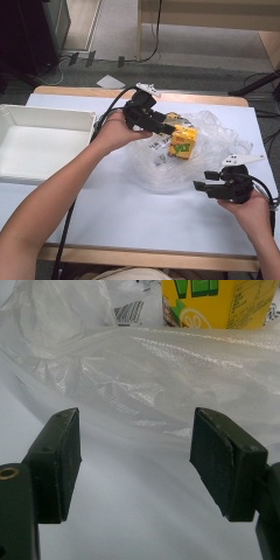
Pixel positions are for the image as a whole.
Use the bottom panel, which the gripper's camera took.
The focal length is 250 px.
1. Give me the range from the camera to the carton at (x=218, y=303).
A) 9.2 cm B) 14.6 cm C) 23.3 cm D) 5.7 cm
B)
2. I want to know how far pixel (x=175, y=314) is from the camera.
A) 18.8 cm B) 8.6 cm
A)
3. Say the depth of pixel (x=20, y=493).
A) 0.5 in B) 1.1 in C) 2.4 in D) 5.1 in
C)
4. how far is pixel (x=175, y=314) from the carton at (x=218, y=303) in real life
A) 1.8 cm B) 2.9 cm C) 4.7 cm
C)
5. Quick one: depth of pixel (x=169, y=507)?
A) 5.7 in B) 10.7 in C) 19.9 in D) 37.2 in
A)
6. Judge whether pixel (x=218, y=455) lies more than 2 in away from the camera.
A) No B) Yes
B)
